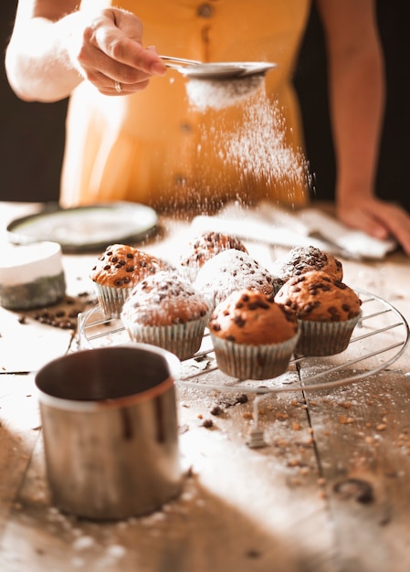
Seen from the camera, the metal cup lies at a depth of 24.4 inches.
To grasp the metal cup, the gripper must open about 3.4 inches.
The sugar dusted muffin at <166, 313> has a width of 2.7 inches.
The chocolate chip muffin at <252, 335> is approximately 2.7 inches in width.
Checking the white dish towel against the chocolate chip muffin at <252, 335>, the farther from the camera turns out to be the white dish towel.
